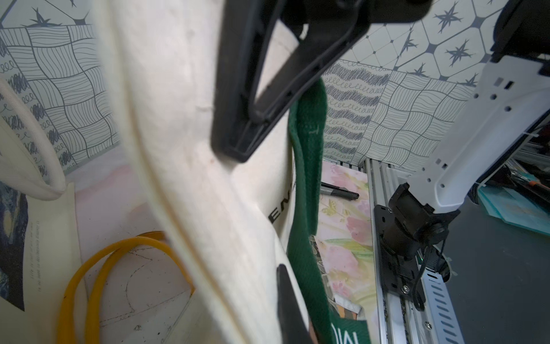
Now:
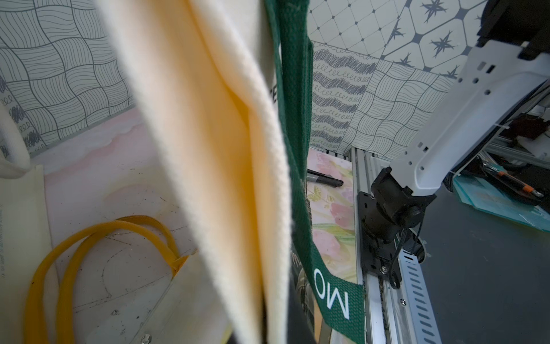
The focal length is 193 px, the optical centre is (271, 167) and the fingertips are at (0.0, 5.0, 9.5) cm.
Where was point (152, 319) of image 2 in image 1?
[172, 337]
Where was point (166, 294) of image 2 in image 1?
[185, 311]
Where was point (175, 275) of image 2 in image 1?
[193, 293]
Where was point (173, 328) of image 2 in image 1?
out of view
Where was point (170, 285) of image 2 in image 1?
[189, 301]
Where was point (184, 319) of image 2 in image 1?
[202, 337]
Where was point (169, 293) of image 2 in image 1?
[188, 310]
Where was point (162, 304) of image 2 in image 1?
[182, 321]
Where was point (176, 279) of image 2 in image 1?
[194, 298]
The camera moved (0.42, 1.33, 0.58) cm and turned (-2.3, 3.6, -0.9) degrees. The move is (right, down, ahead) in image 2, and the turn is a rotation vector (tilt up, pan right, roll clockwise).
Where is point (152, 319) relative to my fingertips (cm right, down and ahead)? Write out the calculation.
In image 1: (172, 337)
Lens distortion: small
With the camera's turn undone = (172, 337) rotated by (2.3, -3.6, 0.9) degrees = (157, 328)
Shift in y = 328 - 319 = 9 px, too small to triangulate
Estimated depth ≈ 25.3 cm
Right of the camera ≈ -15.5 cm
Down from the camera ≈ 18.7 cm
Offset = (right, down, depth) - fingertips = (-15.5, 18.7, 25.3) - (0.0, 5.0, 9.5) = (-15.5, 13.7, 15.8) cm
Between the fingers? no
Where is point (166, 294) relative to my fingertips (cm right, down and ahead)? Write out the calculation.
In image 1: (185, 311)
Lens distortion: small
With the camera's turn undone = (185, 311) rotated by (2.3, -3.6, 0.9) degrees = (171, 302)
Shift in y = 302 - 294 = 8 px, too small to triangulate
Estimated depth ≈ 27.1 cm
Right of the camera ≈ -14.7 cm
Down from the camera ≈ 16.7 cm
Offset = (right, down, depth) - fingertips = (-14.7, 16.7, 27.1) - (0.0, 5.0, 9.5) = (-14.7, 11.7, 17.6) cm
Between the fingers? no
